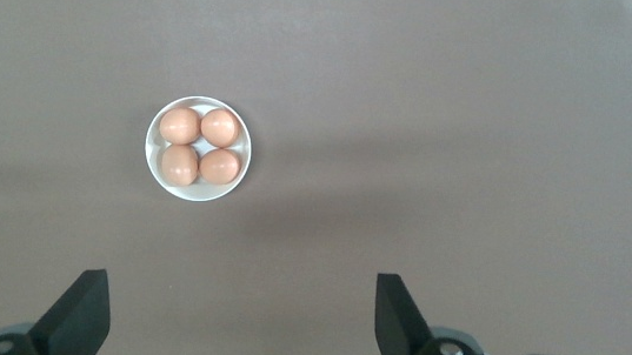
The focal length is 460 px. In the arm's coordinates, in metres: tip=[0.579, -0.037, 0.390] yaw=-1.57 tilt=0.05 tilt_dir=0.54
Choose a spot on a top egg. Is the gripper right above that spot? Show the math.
Top egg: pixel (181, 122)
Where the gripper would land: (273, 144)
Error right in the image ~ -0.099 m
Error up in the image ~ 0.031 m
Image right, in the arm's axes = (cos(yaw), sin(yaw)) = (cos(-1.57), sin(-1.57)) = (0.001, -1.000)
Image up, in the arm's axes = (-sin(yaw), cos(yaw)) = (1.000, 0.001)
Move = error right * image right + error up * image up = -0.099 * (0.001, -1.000) + 0.031 * (1.000, 0.001) = (0.031, 0.099) m
New position = tip + move = (0.579, -0.037) + (0.031, 0.099) = (0.610, 0.062) m
Distance to move = sqrt(0.031**2 + 0.099**2) = 0.104 m
Lined up (within 0.02 m)? 0.104 >= 0.02, so no
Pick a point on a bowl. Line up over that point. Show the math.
Bowl: pixel (199, 192)
Where the gripper would land: (273, 144)
Error right in the image ~ -0.084 m
Error up in the image ~ -0.050 m
Image right, in the arm's axes = (cos(yaw), sin(yaw)) = (cos(-1.57), sin(-1.57)) = (0.001, -1.000)
Image up, in the arm's axes = (-sin(yaw), cos(yaw)) = (1.000, 0.001)
Move = error right * image right + error up * image up = -0.084 * (0.001, -1.000) + (-0.050) * (1.000, 0.001) = (-0.050, 0.084) m
New position = tip + move = (0.579, -0.037) + (-0.050, 0.084) = (0.529, 0.047) m
Distance to move = sqrt((-0.050)**2 + 0.084**2) = 0.098 m
Lined up already (within 0.02 m)? 0.098 >= 0.02, so no
